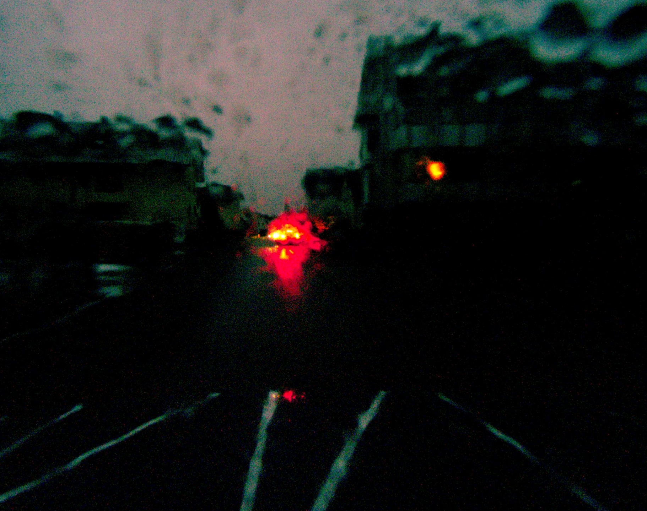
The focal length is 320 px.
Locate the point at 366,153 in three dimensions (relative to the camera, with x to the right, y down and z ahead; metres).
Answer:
(2.85, -7.16, 22.90)

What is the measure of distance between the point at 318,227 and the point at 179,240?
2047cm

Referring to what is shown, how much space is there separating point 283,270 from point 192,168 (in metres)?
18.6

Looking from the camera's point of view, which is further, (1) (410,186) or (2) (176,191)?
(2) (176,191)

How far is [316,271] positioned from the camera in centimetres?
1222

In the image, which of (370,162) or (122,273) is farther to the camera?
(370,162)

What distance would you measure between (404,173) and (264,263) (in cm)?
981

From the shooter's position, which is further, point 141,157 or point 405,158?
point 141,157

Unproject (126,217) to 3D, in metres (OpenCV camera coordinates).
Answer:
(-14.39, -2.69, 21.57)

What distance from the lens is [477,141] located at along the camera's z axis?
56.9 feet

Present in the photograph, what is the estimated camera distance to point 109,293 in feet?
22.7

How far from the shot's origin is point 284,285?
9.25 metres

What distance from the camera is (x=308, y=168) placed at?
47100 mm

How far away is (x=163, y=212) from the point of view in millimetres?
22639

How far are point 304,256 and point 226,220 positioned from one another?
3692cm

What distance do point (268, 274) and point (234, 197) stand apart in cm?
4323

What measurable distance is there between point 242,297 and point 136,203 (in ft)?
62.7

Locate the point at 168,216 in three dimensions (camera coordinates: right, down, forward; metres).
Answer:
(-11.74, -2.92, 22.77)

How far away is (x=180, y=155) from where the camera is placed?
2286 cm

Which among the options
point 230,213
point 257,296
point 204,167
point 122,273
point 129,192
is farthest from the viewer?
point 230,213

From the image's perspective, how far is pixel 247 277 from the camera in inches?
417

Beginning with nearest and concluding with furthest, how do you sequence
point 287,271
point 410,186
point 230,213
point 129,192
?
point 287,271 → point 410,186 → point 129,192 → point 230,213

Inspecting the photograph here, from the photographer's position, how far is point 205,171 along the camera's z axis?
31.8 metres
